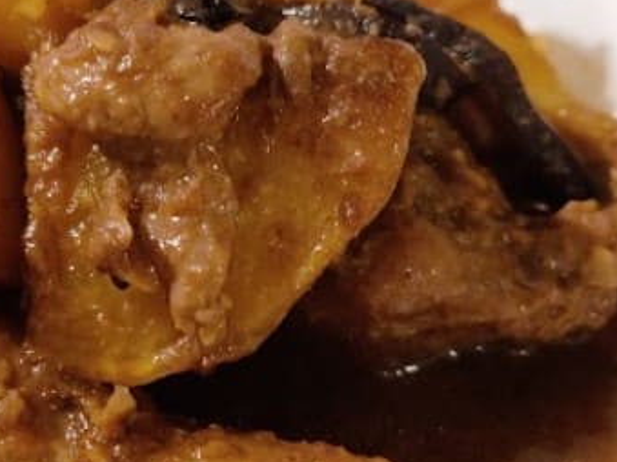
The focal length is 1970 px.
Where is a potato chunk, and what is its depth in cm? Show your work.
Pixel: (197, 180)
Edge pixels: (30, 319), (379, 39)
Size in pixels = sqrt((379 - 30)**2 + (319 - 39)**2) = 447 px
Real size ~ 5.8 cm
Distance = focal length * real size / size in pixels = 1970 * 5.8 / 447 = 25.6 cm
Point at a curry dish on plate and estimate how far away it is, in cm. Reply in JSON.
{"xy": [119, 281], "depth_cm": 25.3}
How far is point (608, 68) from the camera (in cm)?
34.0
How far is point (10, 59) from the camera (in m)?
0.272
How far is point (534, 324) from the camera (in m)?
0.282
